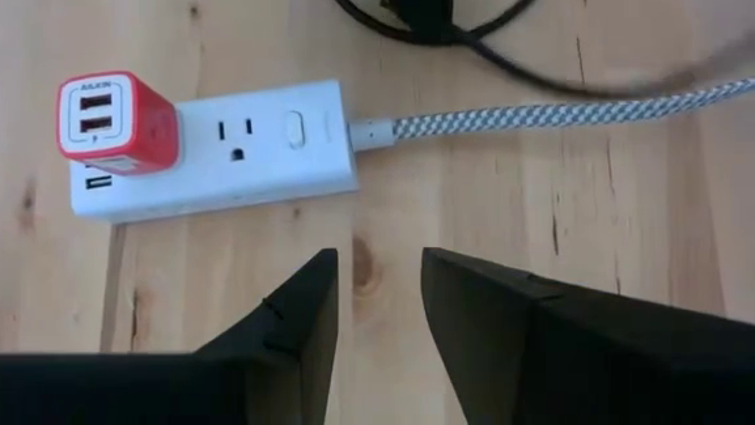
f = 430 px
Best lateral move for the gripper to clear the red charger at (115, 123): right.
In camera directions, the power strip at (225, 148) must be moved to the red charger at (115, 123) by 30 mm to the left, 5 mm up and 36 mm back.
